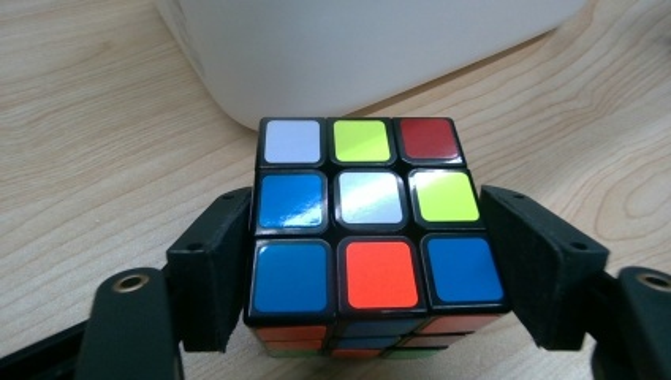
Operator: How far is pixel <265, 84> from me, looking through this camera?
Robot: 0.123 m
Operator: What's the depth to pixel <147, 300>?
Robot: 0.058 m
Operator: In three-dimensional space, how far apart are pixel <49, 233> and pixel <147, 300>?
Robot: 0.108 m
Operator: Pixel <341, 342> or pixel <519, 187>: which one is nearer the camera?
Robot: pixel <341, 342>
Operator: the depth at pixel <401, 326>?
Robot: 0.074 m
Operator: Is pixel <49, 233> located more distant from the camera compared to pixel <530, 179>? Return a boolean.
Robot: false
